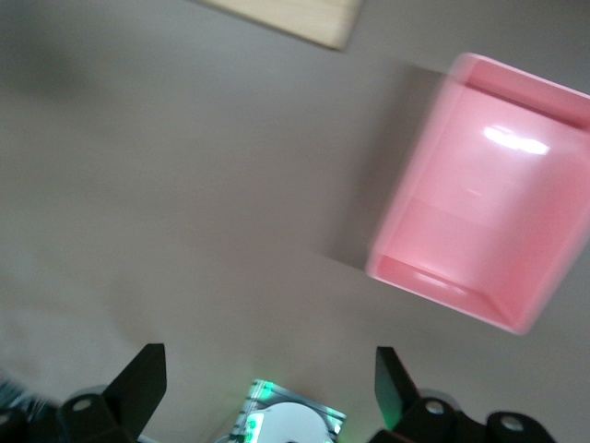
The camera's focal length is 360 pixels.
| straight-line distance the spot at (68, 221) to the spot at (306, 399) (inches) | 22.4 |
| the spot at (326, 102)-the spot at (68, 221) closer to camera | spot at (326, 102) |
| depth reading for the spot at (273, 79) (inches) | 21.9 |
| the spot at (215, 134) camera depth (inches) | 23.2 |
